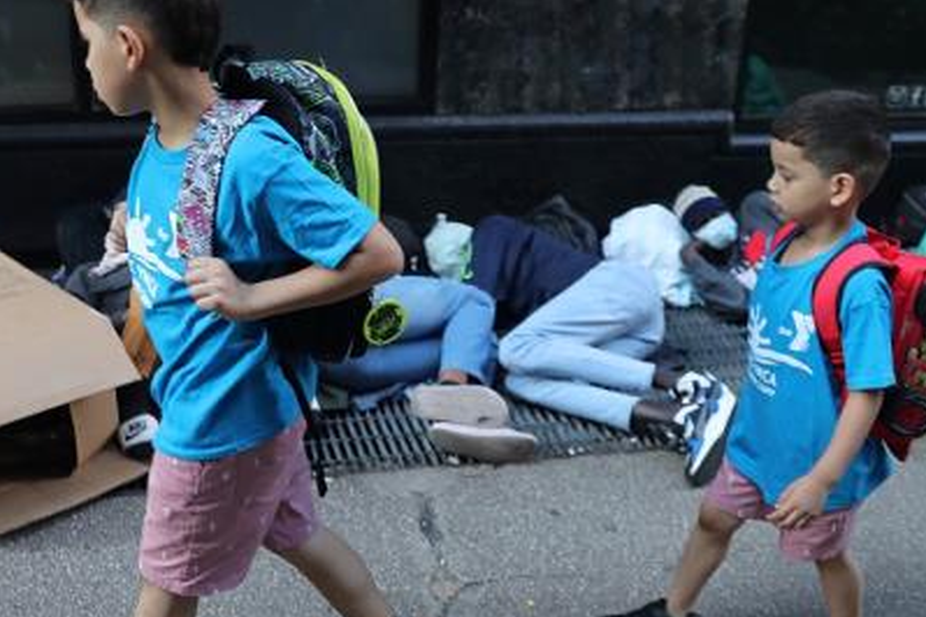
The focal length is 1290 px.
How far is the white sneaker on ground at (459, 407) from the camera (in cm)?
393.6
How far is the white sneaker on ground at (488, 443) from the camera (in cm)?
377.1
